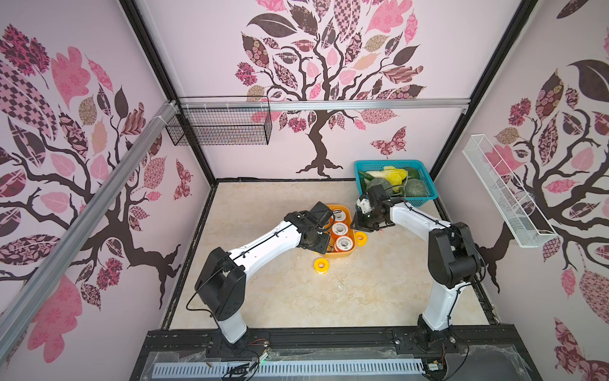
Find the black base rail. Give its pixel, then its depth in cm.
(448, 352), 73.1 cm
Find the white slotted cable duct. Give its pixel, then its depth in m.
(358, 366), 0.718 m
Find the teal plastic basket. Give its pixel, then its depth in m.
(367, 166), 1.193 m
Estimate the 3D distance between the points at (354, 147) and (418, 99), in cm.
33.8
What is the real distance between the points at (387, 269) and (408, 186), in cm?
39.3
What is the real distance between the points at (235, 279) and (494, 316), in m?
0.953
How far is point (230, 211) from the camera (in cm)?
111.6
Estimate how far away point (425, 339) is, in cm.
66.5
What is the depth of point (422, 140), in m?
1.110
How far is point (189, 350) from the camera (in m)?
0.746
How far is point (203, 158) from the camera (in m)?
1.135
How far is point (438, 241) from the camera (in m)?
0.511
